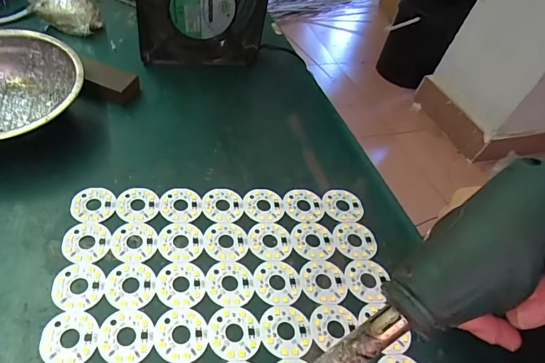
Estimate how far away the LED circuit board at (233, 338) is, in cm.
22.5
